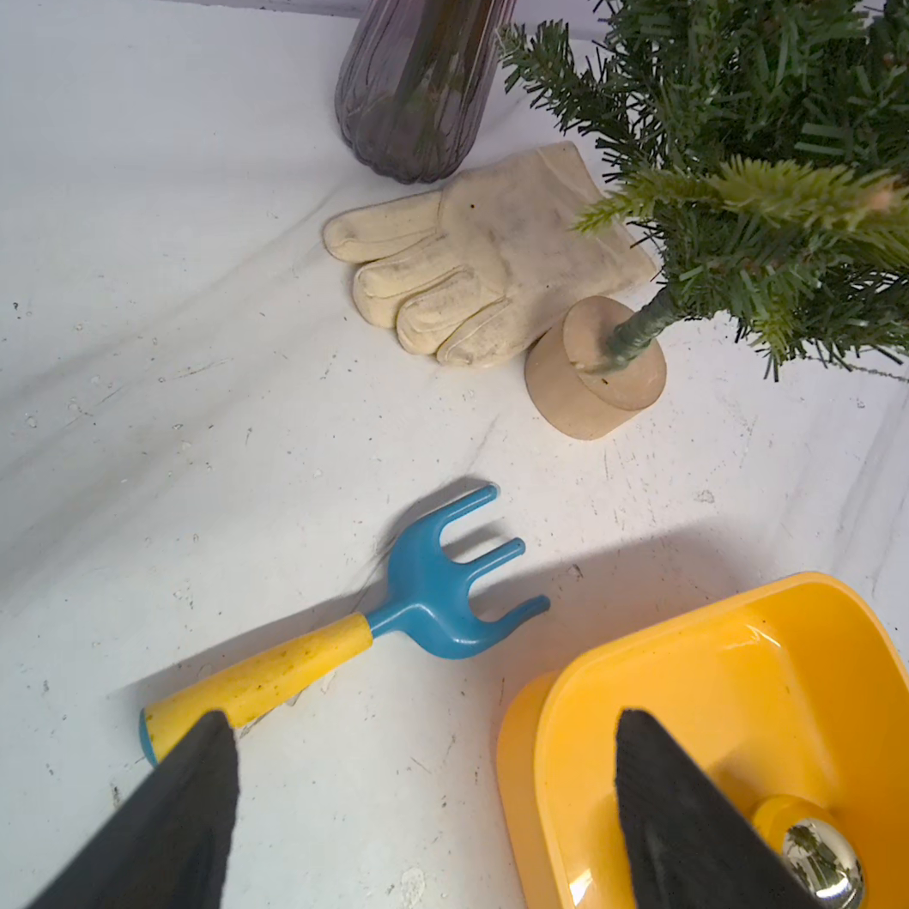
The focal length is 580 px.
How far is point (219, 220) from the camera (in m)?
0.357
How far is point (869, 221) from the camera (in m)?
0.153
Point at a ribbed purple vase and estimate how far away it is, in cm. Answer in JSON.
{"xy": [410, 95], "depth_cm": 36.8}
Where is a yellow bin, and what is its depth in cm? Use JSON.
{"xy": [771, 678], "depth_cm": 37.2}
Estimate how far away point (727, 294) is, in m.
0.200
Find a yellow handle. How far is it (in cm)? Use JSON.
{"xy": [268, 678], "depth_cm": 25.4}
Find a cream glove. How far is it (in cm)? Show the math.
Pixel: (479, 257)
Edge pixels: (451, 179), (533, 340)
Size in pixels = √((533 − 451)² + (340 − 179)²) = 181 px
Real size ≈ 12.7 cm
Depth = focal length × real size ÷ size in pixels = 580 × 12.7 ÷ 181 = 40.7 cm
